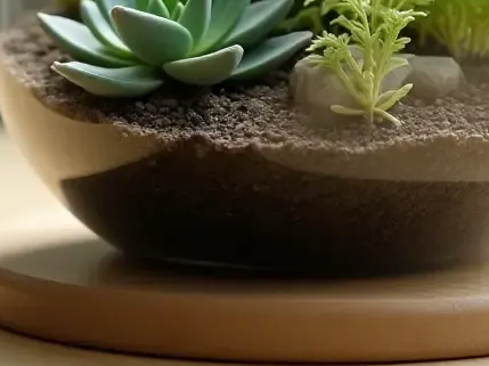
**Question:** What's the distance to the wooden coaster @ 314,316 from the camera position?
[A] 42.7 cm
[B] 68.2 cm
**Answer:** B

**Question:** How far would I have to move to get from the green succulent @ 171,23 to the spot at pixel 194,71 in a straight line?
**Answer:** 1.3 cm.

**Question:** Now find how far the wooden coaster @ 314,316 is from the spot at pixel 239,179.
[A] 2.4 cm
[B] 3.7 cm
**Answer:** B

